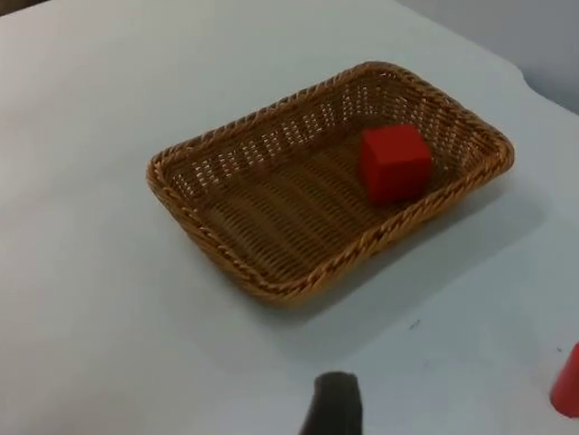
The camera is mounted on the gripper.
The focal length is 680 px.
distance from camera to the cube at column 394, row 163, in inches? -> 24 in
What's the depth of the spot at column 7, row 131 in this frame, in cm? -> 72 cm
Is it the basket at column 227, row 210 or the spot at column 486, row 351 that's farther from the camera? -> The basket at column 227, row 210
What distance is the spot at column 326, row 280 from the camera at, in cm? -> 52 cm
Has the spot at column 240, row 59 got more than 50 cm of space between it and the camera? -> Yes
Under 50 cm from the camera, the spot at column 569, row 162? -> No
